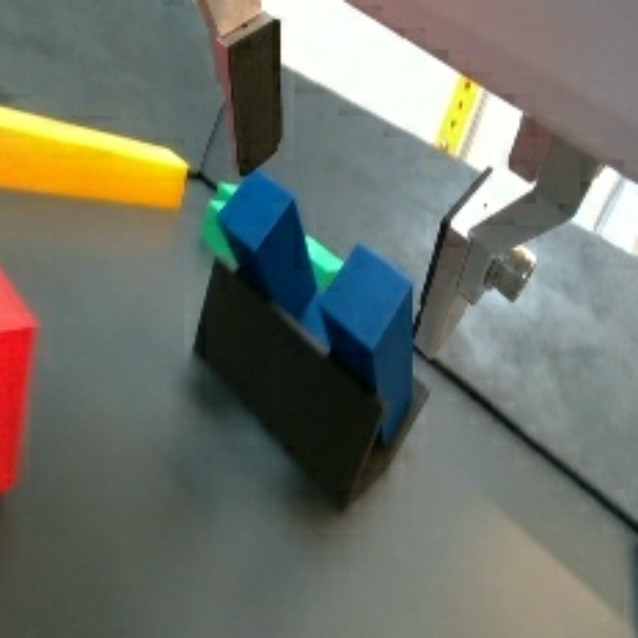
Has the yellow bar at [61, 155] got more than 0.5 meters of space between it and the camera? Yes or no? no
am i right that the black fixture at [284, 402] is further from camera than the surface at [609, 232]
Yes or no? no
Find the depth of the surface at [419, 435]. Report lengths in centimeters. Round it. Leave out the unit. 31
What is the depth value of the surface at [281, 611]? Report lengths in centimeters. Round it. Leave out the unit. 16
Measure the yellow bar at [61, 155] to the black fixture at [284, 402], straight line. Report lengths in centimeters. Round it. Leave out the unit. 26
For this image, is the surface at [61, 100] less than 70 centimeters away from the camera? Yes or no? yes
